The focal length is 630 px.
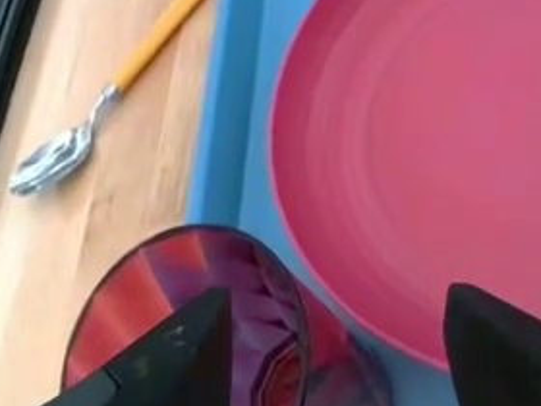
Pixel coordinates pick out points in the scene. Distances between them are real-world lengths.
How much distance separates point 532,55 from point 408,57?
59mm

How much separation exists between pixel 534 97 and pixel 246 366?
17.7 centimetres

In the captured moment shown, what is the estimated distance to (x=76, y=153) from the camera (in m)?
0.42

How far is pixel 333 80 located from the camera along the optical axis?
0.32 m

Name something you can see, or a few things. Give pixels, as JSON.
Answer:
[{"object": "cup", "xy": [271, 335]}]

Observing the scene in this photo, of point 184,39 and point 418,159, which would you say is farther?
point 184,39

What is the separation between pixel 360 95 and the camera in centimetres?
31.5

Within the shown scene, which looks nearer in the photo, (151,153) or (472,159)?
(472,159)

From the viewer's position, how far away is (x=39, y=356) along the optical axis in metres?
0.38

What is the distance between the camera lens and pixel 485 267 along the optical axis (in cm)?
25.7

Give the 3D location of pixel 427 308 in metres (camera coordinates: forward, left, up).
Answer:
(0.256, -0.065, -0.043)

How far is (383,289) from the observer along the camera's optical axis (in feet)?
0.86

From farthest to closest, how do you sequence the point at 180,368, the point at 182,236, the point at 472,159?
the point at 472,159
the point at 182,236
the point at 180,368

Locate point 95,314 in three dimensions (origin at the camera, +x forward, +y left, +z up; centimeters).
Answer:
(21.6, 6.0, -3.8)

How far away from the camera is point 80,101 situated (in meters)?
0.45

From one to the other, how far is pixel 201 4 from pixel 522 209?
265mm

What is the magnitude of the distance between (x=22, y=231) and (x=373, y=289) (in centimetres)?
26.8

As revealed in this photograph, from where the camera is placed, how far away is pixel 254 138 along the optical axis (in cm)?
35.4
